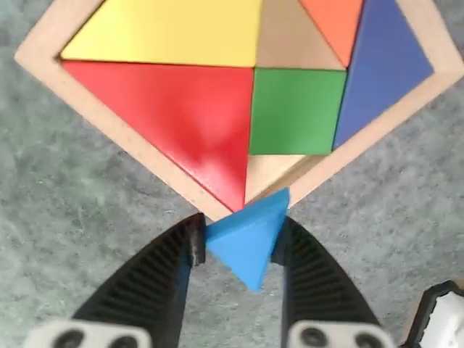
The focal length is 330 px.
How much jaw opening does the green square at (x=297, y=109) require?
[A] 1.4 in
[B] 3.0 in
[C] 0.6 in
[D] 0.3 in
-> A
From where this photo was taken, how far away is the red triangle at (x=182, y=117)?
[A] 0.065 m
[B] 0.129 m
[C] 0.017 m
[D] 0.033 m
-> B
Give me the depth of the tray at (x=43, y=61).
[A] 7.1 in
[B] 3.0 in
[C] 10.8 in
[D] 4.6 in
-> D
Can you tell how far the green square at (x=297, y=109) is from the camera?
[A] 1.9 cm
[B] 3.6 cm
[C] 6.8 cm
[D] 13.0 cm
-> D
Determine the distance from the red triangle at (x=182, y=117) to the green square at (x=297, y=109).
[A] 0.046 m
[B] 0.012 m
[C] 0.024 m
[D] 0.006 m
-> A
